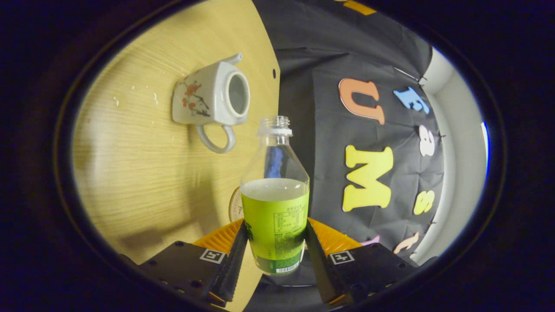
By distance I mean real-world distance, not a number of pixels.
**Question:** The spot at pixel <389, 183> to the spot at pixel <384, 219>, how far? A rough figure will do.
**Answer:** roughly 247 mm

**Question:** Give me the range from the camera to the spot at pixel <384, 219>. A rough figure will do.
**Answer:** roughly 562 mm

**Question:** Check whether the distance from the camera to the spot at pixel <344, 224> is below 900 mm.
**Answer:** yes

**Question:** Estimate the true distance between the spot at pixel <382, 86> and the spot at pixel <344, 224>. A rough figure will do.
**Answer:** roughly 1039 mm

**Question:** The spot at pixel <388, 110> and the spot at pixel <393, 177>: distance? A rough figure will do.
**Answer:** roughly 480 mm

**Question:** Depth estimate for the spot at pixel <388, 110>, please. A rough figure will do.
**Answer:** roughly 626 mm

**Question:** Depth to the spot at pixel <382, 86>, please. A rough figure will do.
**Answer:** roughly 638 mm

